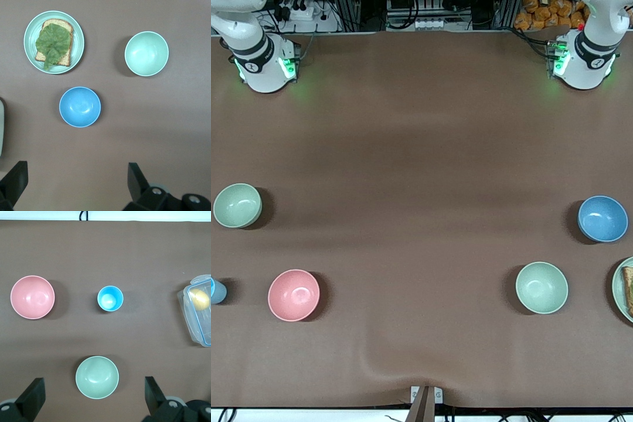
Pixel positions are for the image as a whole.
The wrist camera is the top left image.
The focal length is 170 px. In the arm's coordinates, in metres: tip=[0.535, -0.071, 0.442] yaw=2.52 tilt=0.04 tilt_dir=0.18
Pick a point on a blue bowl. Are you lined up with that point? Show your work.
Blue bowl: at (79, 107)
Where the gripper would land: (89, 110)
Offset right in the picture ≈ -0.035 m
Offset up in the picture ≈ 0.012 m
Picture right, in the arm's axes = (cos(yaw), sin(yaw)) = (cos(2.52), sin(2.52)) = (-0.813, 0.582)
Picture up, in the arm's axes = (-sin(yaw), cos(yaw)) = (-0.582, -0.813)
Move = offset right * picture right + offset up * picture up = -0.035 * (-0.813, 0.582) + 0.012 * (-0.582, -0.813) = (0.021, -0.030) m
Goal = tip + move = (0.535, -0.071) + (0.021, -0.030) = (0.556, -0.101) m
Distance to move = sqrt(0.021^2 + (-0.030)^2) = 0.037 m
Lined up (within 0.02 m)? 0.037 >= 0.02, so no
